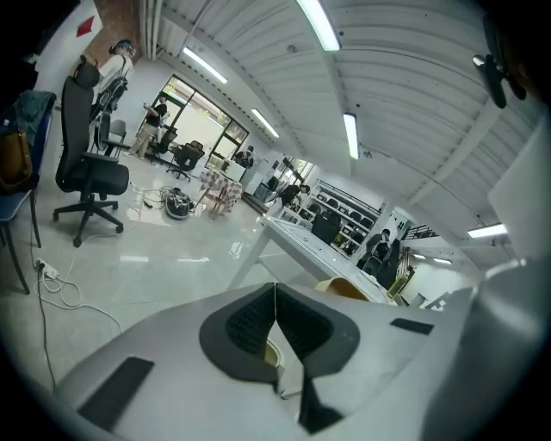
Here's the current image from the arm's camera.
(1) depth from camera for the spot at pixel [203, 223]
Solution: Roughly 72.2 inches from the viewpoint.
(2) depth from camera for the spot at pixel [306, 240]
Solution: Roughly 25.0 inches from the viewpoint.
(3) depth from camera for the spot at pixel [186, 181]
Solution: Roughly 122.6 inches from the viewpoint.
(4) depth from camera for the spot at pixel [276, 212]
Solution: Roughly 137.6 inches from the viewpoint.
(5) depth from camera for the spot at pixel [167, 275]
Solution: Roughly 31.1 inches from the viewpoint.
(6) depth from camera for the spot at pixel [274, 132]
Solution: Roughly 149.1 inches from the viewpoint.
